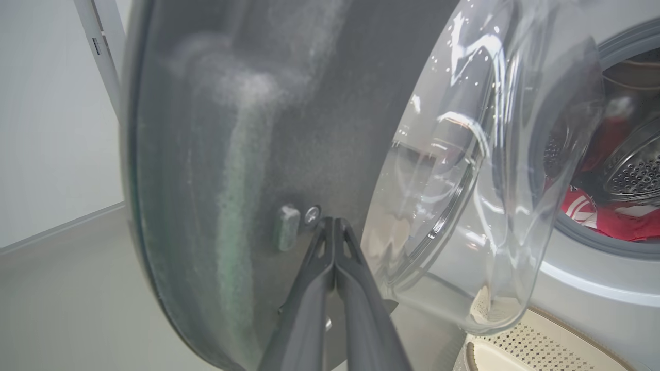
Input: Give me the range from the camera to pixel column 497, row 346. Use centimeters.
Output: 47.4
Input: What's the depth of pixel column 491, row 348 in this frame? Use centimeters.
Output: 48.0
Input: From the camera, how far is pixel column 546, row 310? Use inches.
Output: 16.9
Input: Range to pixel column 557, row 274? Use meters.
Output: 0.391
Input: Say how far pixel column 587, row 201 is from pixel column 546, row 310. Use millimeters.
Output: 201
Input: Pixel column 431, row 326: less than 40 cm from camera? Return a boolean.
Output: false
